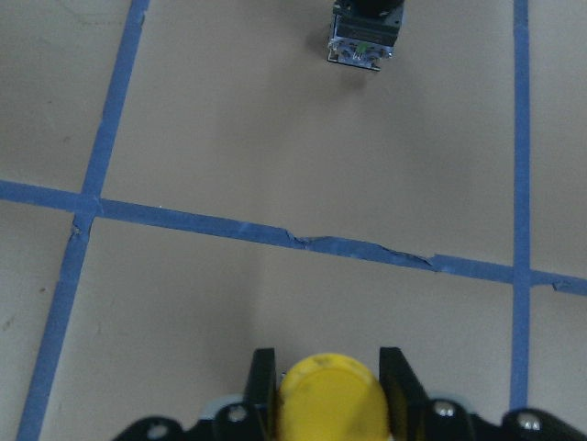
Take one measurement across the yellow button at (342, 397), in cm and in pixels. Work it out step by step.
Physical span ≈ 3.4 cm
Edges: (279, 397), (384, 397)
Span in pixels = 384 − 279 = 105 px
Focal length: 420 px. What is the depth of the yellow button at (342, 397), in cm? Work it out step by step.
Distance = focal length × physical span / span in pixels = 420 × 3.4 / 105 = 13.6 cm
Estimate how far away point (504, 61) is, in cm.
26.3
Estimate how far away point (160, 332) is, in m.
0.210
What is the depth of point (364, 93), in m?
0.249
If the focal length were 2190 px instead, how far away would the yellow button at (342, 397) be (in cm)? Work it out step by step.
Distance = focal length × physical span / span in pixels = 2190 × 3.4 / 105 = 70.9 cm
